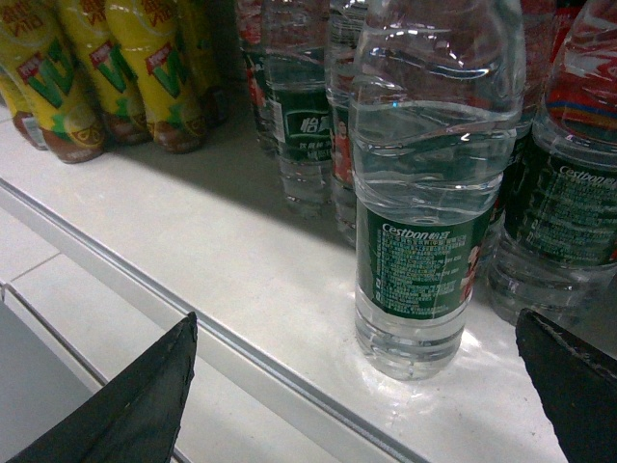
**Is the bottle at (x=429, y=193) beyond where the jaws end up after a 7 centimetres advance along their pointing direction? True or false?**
False.

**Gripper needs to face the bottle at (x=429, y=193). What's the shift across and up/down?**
Right 3.1 centimetres, then up 1.6 centimetres.

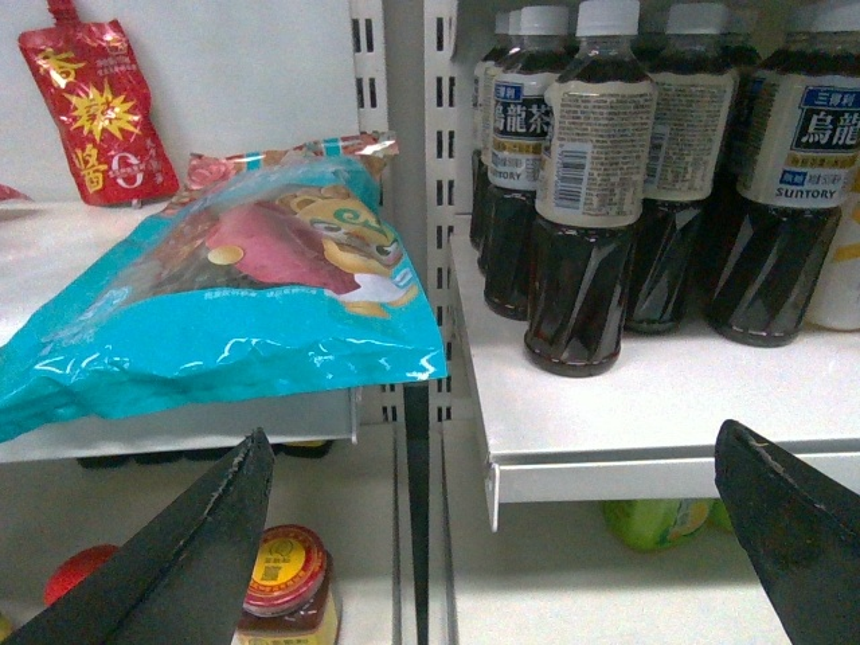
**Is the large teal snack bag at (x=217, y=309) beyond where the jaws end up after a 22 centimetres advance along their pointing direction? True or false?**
False.

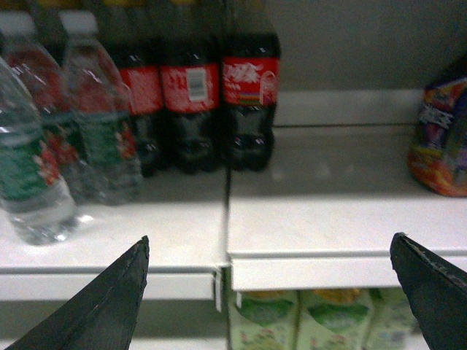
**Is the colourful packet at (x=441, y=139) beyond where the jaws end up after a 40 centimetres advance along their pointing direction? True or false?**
False.

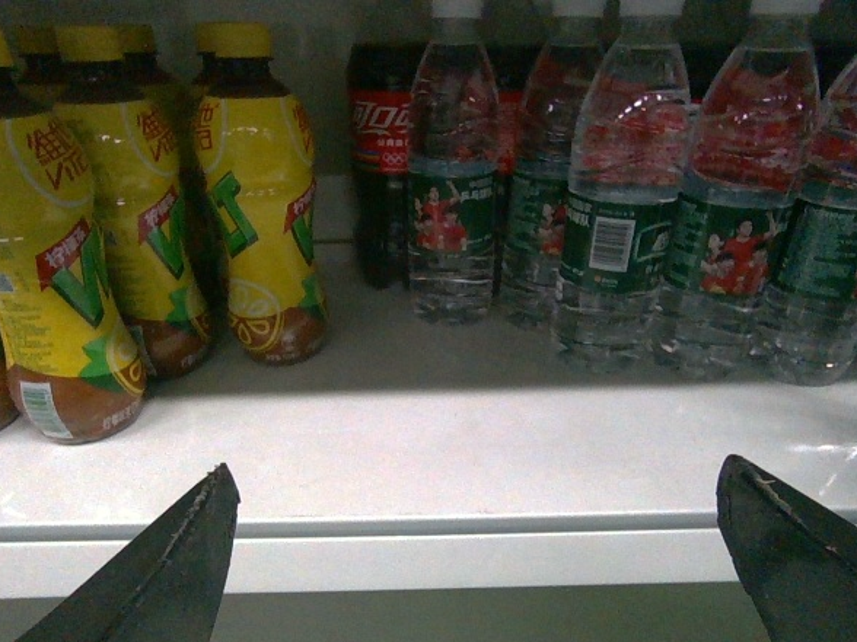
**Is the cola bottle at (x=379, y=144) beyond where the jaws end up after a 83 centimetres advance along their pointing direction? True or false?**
False.

